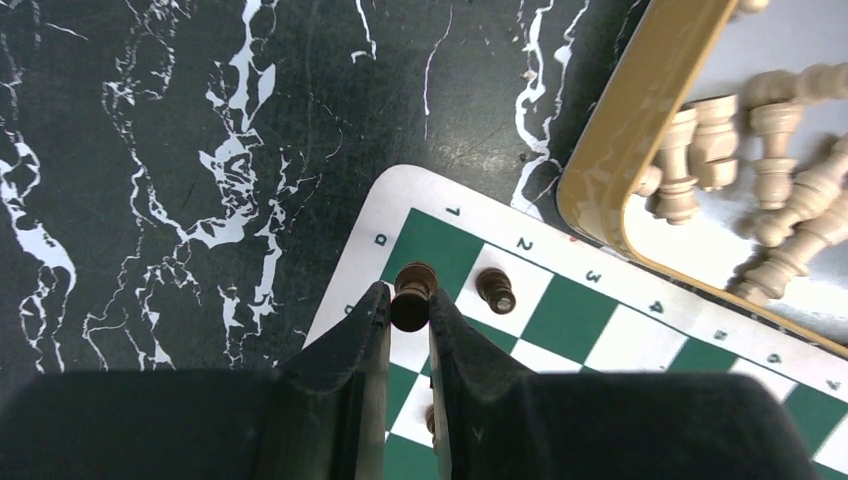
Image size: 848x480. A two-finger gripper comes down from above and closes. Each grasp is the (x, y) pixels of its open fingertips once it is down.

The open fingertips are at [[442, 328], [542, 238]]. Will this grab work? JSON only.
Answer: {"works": true}

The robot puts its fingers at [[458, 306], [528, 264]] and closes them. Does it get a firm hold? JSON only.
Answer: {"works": true}

